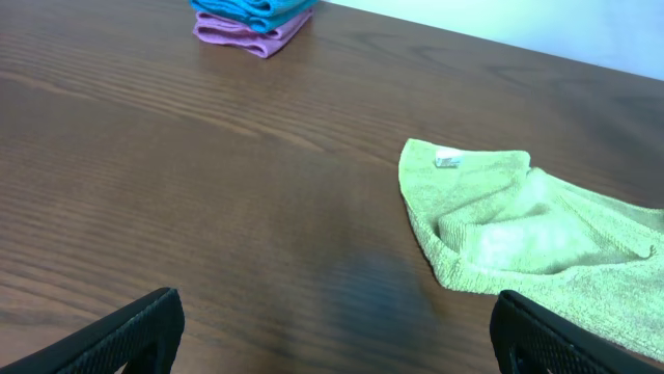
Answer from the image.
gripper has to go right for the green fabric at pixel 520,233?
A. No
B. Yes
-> B
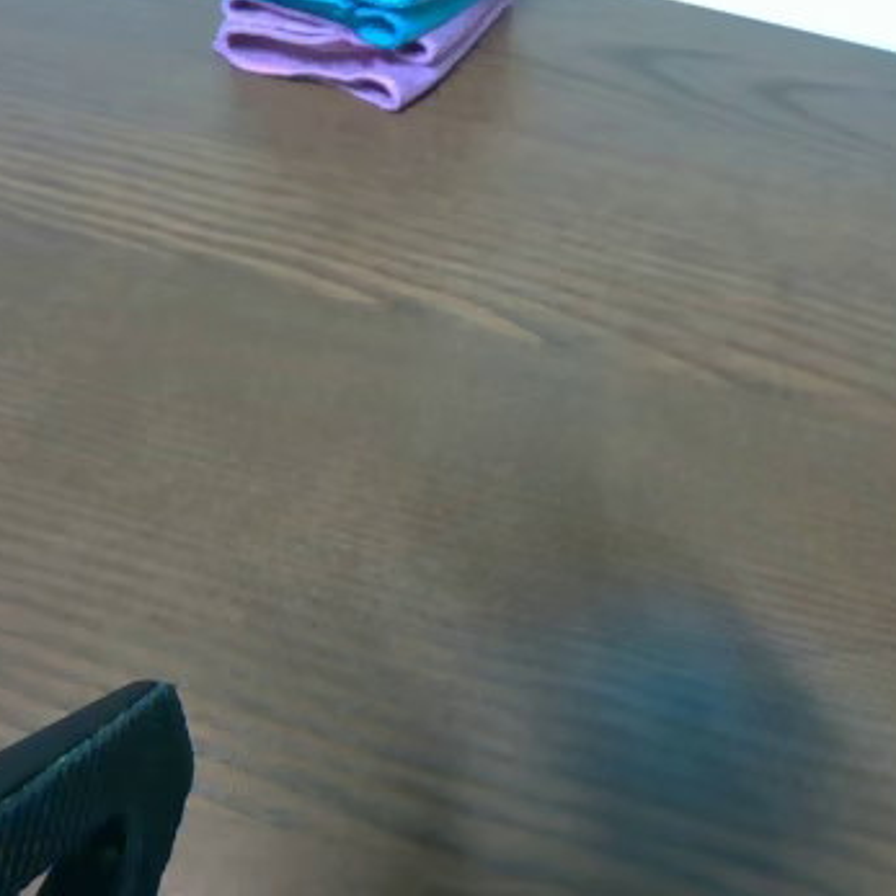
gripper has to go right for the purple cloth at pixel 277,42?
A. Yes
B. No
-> B
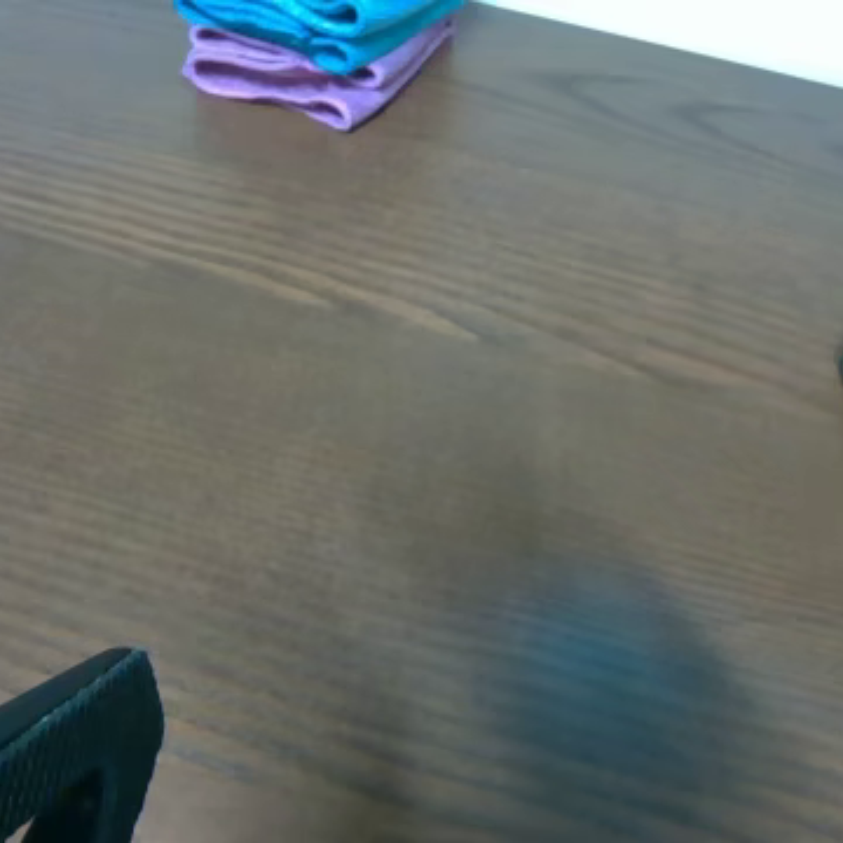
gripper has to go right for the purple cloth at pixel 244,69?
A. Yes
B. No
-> B
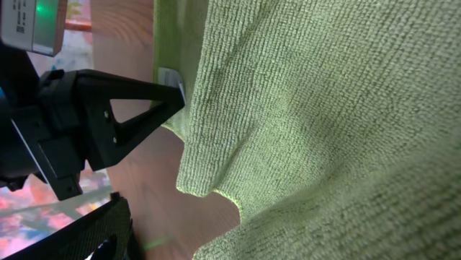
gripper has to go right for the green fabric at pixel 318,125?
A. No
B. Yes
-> B
